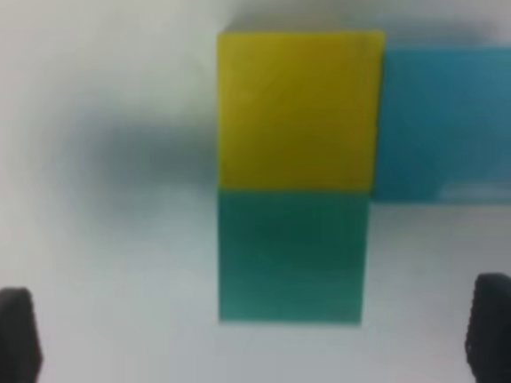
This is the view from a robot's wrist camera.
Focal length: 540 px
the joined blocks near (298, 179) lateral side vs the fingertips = right
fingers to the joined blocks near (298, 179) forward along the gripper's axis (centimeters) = 2.4
